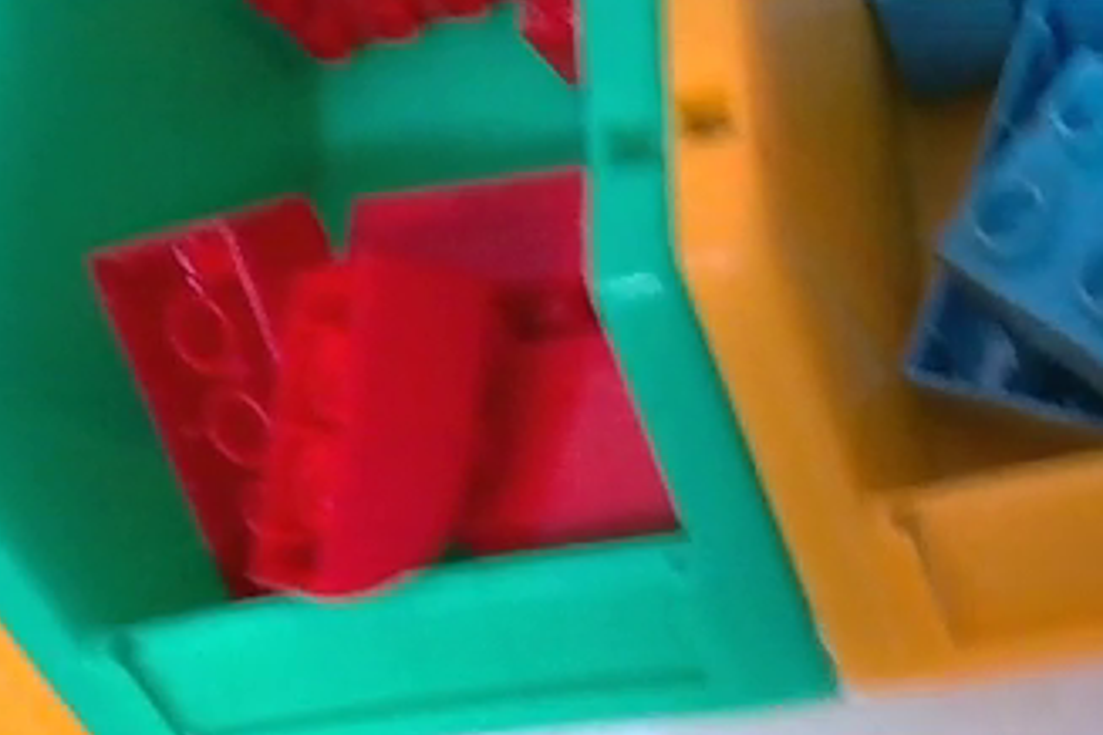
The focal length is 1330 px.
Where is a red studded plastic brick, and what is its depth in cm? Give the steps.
Location: (386, 355)
Endpoints: (349, 595), (405, 259)
Apparent size = sqrt((405 - 349)^2 + (595 - 259)^2) = 341 px
Physical size ≈ 4.6 cm
Depth = focal length * physical size / apparent size = 1330 * 4.6 / 341 = 17.9 cm
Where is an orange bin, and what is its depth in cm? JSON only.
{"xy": [966, 541], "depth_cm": 15.7}
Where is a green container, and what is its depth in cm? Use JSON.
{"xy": [116, 102], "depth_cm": 22.1}
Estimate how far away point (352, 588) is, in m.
0.18
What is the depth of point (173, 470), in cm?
21.9
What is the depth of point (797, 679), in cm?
17.4
